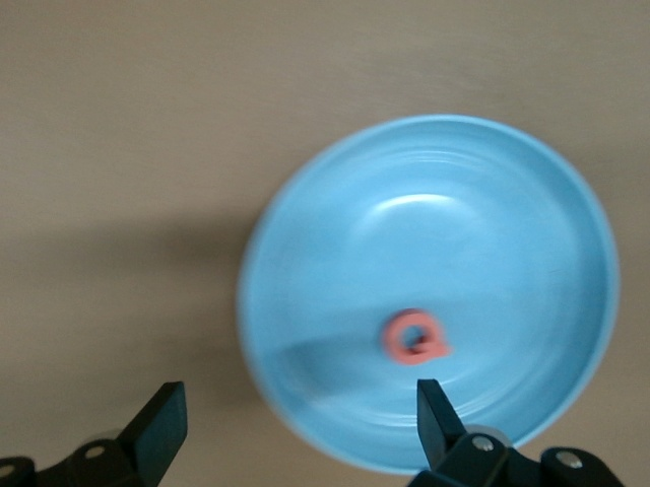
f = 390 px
- gripper nearer the red-pink round uppercase letter at x=415, y=338 vs the blue plate at x=457, y=233: The red-pink round uppercase letter.
